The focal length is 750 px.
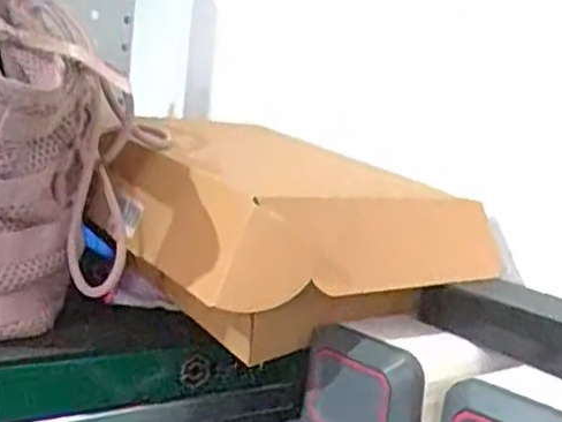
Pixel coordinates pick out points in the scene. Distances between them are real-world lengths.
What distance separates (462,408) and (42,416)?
30.9 cm

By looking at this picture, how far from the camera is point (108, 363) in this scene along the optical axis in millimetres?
594

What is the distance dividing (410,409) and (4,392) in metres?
0.289

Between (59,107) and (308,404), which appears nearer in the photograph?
(59,107)

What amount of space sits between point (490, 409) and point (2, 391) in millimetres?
335

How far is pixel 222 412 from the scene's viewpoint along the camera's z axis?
0.645m

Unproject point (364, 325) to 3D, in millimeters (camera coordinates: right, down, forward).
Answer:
(65, 89, 576)

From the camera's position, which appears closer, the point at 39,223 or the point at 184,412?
the point at 39,223

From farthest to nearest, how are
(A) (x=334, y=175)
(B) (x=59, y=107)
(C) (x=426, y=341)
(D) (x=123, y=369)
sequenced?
(A) (x=334, y=175) → (D) (x=123, y=369) → (C) (x=426, y=341) → (B) (x=59, y=107)

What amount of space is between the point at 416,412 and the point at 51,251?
29.2cm

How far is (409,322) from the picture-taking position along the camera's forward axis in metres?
0.578

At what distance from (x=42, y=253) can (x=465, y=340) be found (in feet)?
1.052

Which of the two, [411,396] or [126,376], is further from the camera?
[126,376]

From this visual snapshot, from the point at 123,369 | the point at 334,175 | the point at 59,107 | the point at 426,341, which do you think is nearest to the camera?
the point at 59,107

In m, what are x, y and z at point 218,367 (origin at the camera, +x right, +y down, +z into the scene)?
(-0.055, 0.136, 0.651)

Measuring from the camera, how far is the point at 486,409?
0.451 meters

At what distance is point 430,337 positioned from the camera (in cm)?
55.3

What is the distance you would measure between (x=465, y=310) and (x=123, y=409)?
284mm

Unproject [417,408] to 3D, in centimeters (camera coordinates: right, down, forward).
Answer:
(9.6, 13.9, 52.5)

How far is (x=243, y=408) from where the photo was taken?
25.56 inches

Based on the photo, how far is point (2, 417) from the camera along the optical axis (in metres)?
0.539

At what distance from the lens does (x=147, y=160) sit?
2.118 ft

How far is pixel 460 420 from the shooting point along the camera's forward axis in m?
0.461
